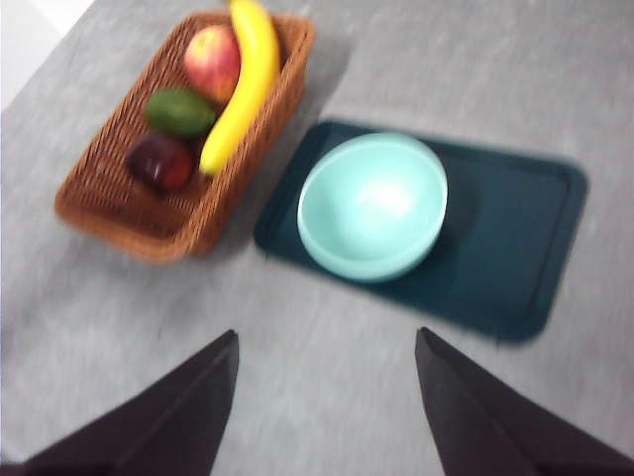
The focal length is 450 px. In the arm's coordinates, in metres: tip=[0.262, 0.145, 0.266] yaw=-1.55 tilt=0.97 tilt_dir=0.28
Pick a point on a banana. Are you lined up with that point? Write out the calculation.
Banana: pixel (243, 83)
Spot straight below the gripper: (442, 448)
Offset right in the image ≈ -0.152 m
Offset up in the image ≈ 0.344 m
Image right, in the arm's axes = (cos(yaw), sin(yaw)) = (cos(-1.55), sin(-1.55)) = (0.021, -1.000)
Image up, in the arm's axes = (-sin(yaw), cos(yaw)) = (1.000, 0.021)
Move = offset right × image right + offset up × image up = -0.152 × (0.021, -1.000) + 0.344 × (1.000, 0.021) = (0.341, 0.159) m
Goal = tip + move = (0.262, 0.145) + (0.341, 0.159) = (0.603, 0.304) m
Distance to move = √(0.341² + 0.159²) = 0.376 m
Lined up (within 0.02 m)? 0.376 ≥ 0.02, so no
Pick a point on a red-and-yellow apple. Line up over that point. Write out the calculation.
Red-and-yellow apple: pixel (213, 61)
Spot straight below the gripper: (442, 448)
Offset right in the image ≈ -0.180 m
Offset up in the image ≈ 0.370 m
Image right, in the arm's axes = (cos(yaw), sin(yaw)) = (cos(-1.55), sin(-1.55)) = (0.021, -1.000)
Image up, in the arm's axes = (-sin(yaw), cos(yaw)) = (1.000, 0.021)
Move = offset right × image right + offset up × image up = -0.180 × (0.021, -1.000) + 0.370 × (1.000, 0.021) = (0.366, 0.188) m
Goal = tip + move = (0.262, 0.145) + (0.366, 0.188) = (0.628, 0.333) m
Distance to move = √(0.366² + 0.188²) = 0.411 m
Lined up before moving (within 0.02 m)? 0.411 ≥ 0.02, so no
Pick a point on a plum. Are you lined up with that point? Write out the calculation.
Plum: pixel (163, 162)
Spot straight below the gripper: (442, 448)
Offset right in the image ≈ -0.236 m
Offset up in the image ≈ 0.264 m
Image right, in the arm's axes = (cos(yaw), sin(yaw)) = (cos(-1.55), sin(-1.55)) = (0.021, -1.000)
Image up, in the arm's axes = (-sin(yaw), cos(yaw)) = (1.000, 0.021)
Move = offset right × image right + offset up × image up = -0.236 × (0.021, -1.000) + 0.264 × (1.000, 0.021) = (0.259, 0.242) m
Goal = tip + move = (0.262, 0.145) + (0.259, 0.242) = (0.521, 0.387) m
Distance to move = √(0.259² + 0.242²) = 0.354 m
Lined up (within 0.02 m)? 0.354 ≥ 0.02, so no
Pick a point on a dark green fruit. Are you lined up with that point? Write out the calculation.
Dark green fruit: pixel (180, 111)
Spot straight below the gripper: (442, 448)
Offset right in the image ≈ -0.220 m
Offset up in the image ≈ 0.322 m
Image right, in the arm's axes = (cos(yaw), sin(yaw)) = (cos(-1.55), sin(-1.55)) = (0.021, -1.000)
Image up, in the arm's axes = (-sin(yaw), cos(yaw)) = (1.000, 0.021)
Move = offset right × image right + offset up × image up = -0.220 × (0.021, -1.000) + 0.322 × (1.000, 0.021) = (0.317, 0.227) m
Goal = tip + move = (0.262, 0.145) + (0.317, 0.227) = (0.579, 0.372) m
Distance to move = √(0.317² + 0.227²) = 0.390 m
Lined up (within 0.02 m)? 0.390 ≥ 0.02, so no
